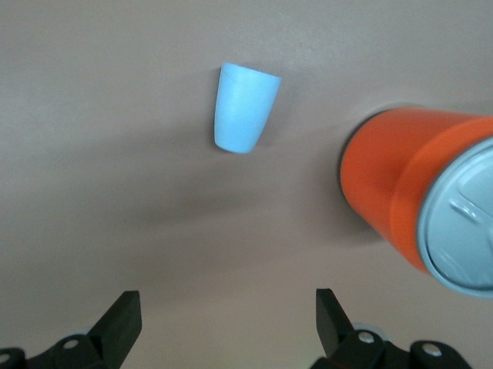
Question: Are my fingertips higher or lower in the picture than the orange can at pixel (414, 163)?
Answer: Lower.

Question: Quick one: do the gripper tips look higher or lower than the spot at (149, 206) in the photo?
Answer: Lower.

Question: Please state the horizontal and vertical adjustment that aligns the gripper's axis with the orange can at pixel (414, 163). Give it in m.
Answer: 0.172 m to the right, then 0.067 m up.

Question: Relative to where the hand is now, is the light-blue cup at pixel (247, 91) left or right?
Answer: Right.

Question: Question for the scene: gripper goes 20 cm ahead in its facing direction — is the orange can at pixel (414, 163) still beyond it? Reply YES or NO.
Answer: NO.

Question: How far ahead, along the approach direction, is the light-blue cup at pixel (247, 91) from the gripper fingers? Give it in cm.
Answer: About 21.5 cm.

